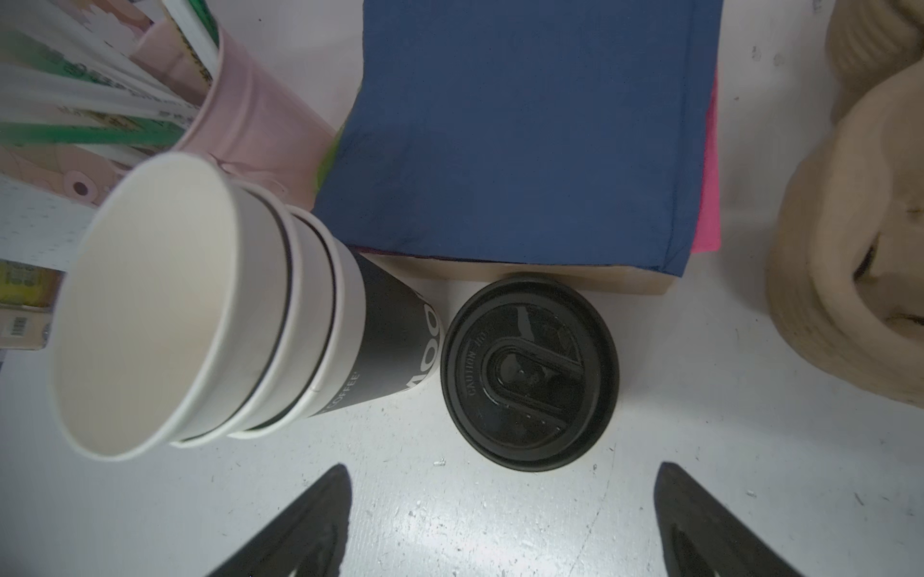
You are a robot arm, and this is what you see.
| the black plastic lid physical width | 84mm |
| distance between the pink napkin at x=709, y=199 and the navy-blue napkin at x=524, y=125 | 90mm |
